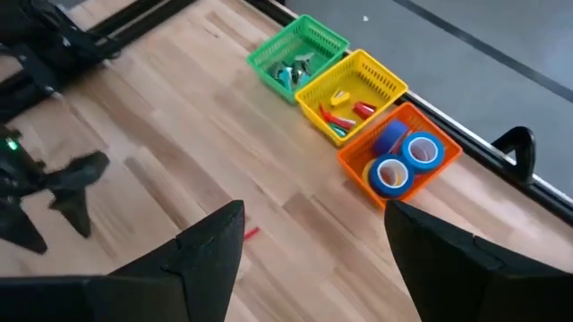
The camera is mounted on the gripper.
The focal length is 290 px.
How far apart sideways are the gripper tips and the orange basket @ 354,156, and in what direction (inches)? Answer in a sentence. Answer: The left/right gap between the gripper fingers and the orange basket @ 354,156 measures 3.5 inches to the right.
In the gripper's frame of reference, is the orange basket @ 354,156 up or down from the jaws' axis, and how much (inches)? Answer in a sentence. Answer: For the arm to point straight at the orange basket @ 354,156, its up/down shift in the gripper's own frame is 3.9 inches down.
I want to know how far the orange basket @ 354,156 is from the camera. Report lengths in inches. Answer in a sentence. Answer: The depth of the orange basket @ 354,156 is 18.2 inches.
